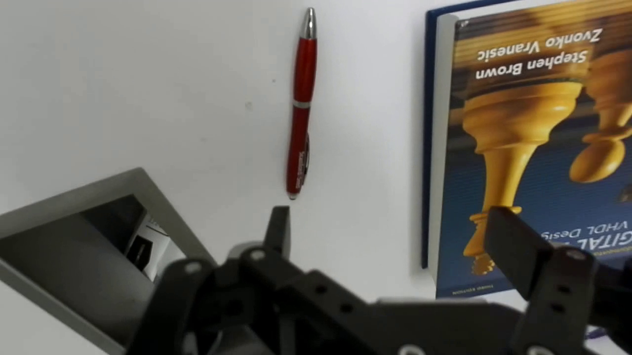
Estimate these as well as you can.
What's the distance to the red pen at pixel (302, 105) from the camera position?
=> 0.242 m
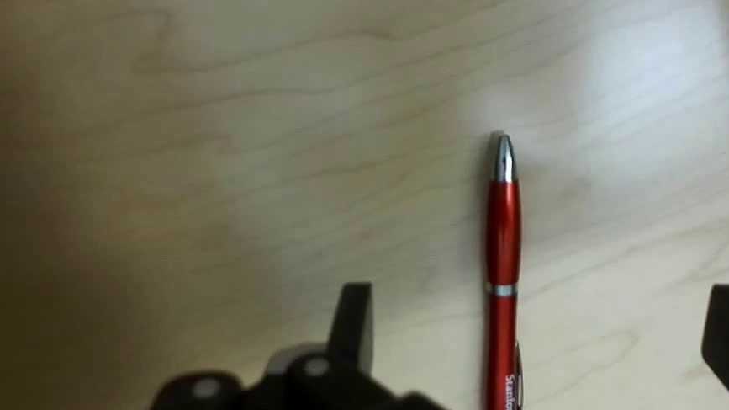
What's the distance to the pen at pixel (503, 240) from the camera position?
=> 0.216 m
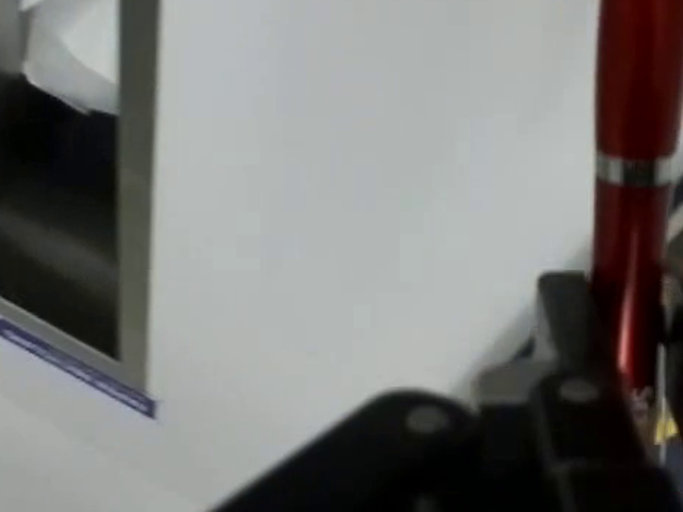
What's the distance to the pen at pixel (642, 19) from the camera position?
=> 0.142 m
